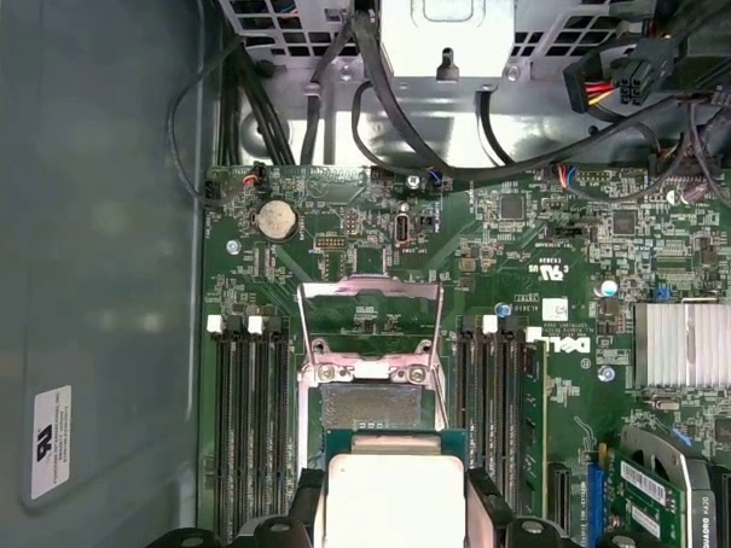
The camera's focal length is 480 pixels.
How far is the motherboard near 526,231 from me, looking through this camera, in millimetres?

249 millimetres

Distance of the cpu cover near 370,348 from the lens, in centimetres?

24.8 centimetres

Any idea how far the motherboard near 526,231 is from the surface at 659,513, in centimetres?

13.8 centimetres

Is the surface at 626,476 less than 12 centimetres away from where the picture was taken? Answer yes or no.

no

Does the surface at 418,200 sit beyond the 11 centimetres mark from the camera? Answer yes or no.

yes

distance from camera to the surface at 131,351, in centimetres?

18.7 centimetres

